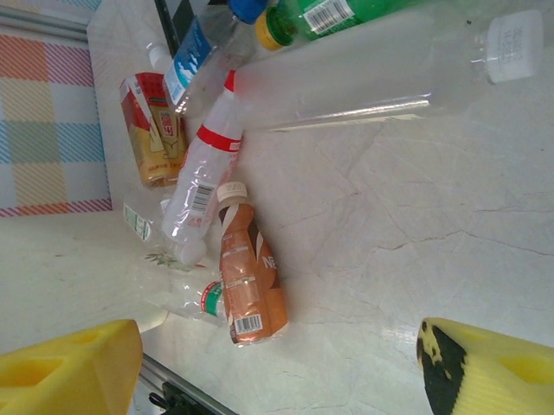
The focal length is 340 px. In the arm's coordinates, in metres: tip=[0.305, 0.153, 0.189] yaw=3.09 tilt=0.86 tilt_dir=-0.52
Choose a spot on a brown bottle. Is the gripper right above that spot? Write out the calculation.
Brown bottle: pixel (249, 277)
Spot straight below the gripper: (479, 241)
Offset right in the image ≈ -0.180 m
Offset up in the image ≈ -0.053 m
Image right, in the arm's axes = (cos(yaw), sin(yaw)) = (cos(3.09), sin(3.09)) = (-0.999, 0.052)
Image up, in the arm's axes = (-sin(yaw), cos(yaw)) = (-0.052, -0.999)
Move = offset right · image right + offset up · image up = -0.180 · (-0.999, 0.052) + (-0.053) · (-0.052, -0.999) = (0.183, 0.044) m
Goal = tip + move = (0.305, 0.153) + (0.183, 0.044) = (0.488, 0.197) m
Length of the move = √(0.183² + 0.044²) = 0.188 m
Lined up (within 0.02 m)? 0.188 ≥ 0.02, so no
